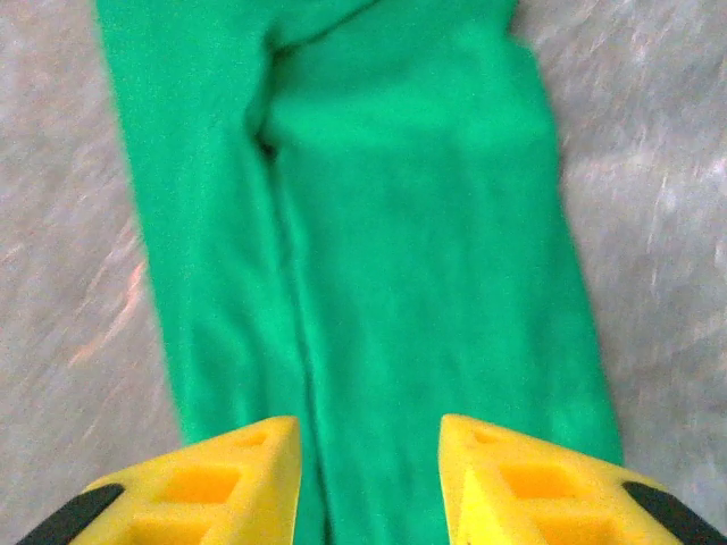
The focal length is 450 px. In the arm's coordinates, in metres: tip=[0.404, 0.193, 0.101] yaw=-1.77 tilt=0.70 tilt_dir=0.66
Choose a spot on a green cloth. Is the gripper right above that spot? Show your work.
Green cloth: at (344, 159)
Going straight down, the gripper lands at: (489, 362)
Offset right in the image ≈ -0.062 m
Offset up in the image ≈ 0.081 m
Image right, in the arm's axes = (cos(yaw), sin(yaw)) = (cos(-1.77), sin(-1.77)) = (-0.198, -0.980)
Image up, in the arm's axes = (-sin(yaw), cos(yaw)) = (0.980, -0.198)
Move = offset right · image right + offset up · image up = -0.062 · (-0.198, -0.980) + 0.081 · (0.980, -0.198) = (0.092, 0.045) m
New position = tip + move = (0.404, 0.193) + (0.092, 0.045) = (0.496, 0.238) m
Distance to move = √(0.092² + 0.045²) = 0.102 m
Lined up (within 0.02 m)? 0.102 ≥ 0.02, so no
